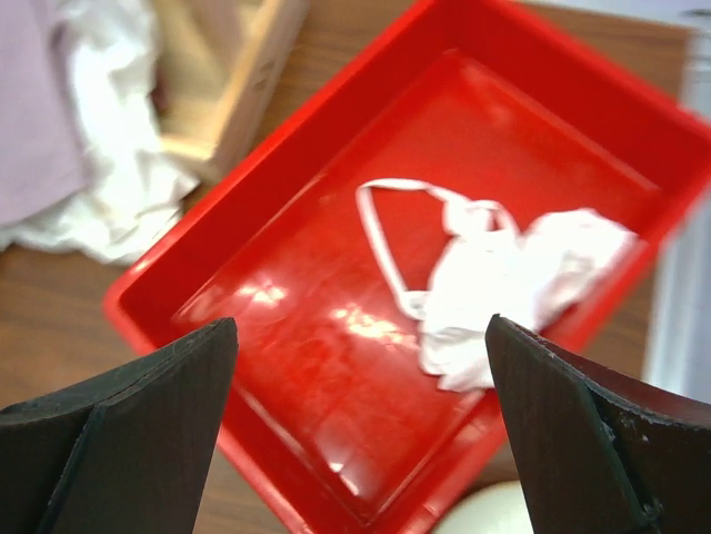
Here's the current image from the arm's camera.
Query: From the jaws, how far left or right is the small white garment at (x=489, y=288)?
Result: Right 9.7 centimeters.
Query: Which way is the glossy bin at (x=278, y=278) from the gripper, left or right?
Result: Left.
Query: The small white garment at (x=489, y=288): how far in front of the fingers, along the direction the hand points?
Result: 12.4 centimeters.
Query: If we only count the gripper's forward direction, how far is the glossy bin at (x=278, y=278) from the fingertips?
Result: 17.7 centimeters.
